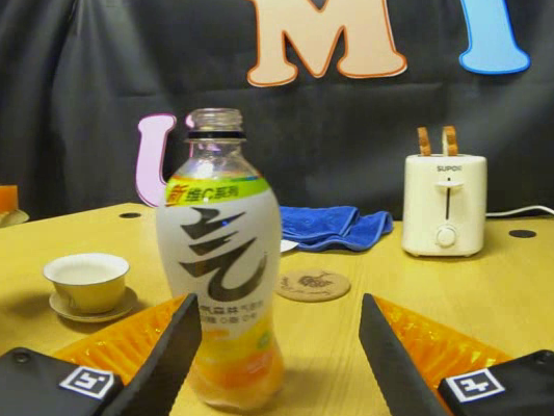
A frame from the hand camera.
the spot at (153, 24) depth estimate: 845 mm
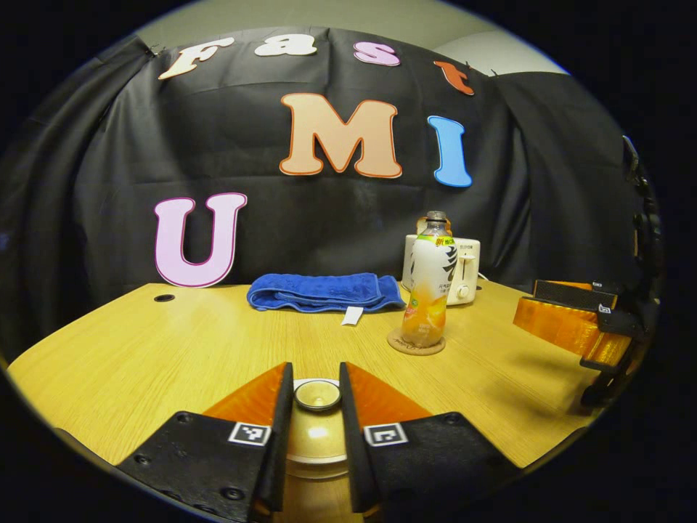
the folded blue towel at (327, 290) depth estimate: 517 mm
